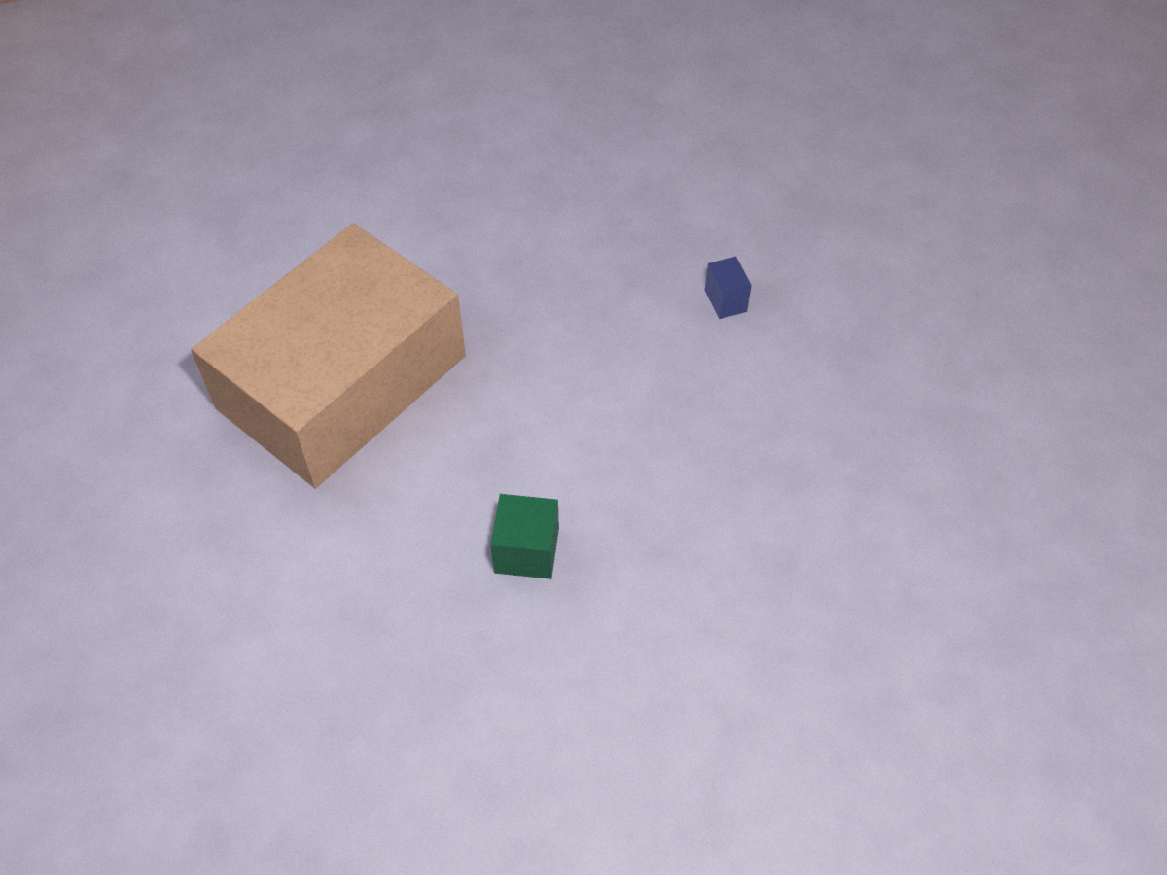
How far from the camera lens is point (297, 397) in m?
1.10

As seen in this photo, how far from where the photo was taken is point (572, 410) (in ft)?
3.97

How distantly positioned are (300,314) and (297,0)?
1.912ft

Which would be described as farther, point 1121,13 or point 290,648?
point 1121,13

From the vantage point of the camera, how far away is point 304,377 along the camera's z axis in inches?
43.89

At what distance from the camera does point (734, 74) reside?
1.47 m

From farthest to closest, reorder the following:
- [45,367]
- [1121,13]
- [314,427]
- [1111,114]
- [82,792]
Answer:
[1121,13]
[1111,114]
[45,367]
[314,427]
[82,792]

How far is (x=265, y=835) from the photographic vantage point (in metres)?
0.99

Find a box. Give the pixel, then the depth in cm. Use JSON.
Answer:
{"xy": [332, 353], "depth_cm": 113.0}

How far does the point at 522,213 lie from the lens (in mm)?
1352

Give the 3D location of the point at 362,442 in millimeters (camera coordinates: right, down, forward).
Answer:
(-205, 5, 1181)

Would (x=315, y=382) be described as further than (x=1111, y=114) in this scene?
No

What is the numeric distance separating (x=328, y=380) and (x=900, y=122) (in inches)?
28.62

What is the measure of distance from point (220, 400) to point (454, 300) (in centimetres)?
23.6

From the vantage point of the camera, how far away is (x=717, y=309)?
1.27m

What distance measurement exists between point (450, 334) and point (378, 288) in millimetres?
80

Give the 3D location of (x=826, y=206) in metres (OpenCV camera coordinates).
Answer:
(0.259, -0.246, 1.358)

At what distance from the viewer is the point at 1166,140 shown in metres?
1.41
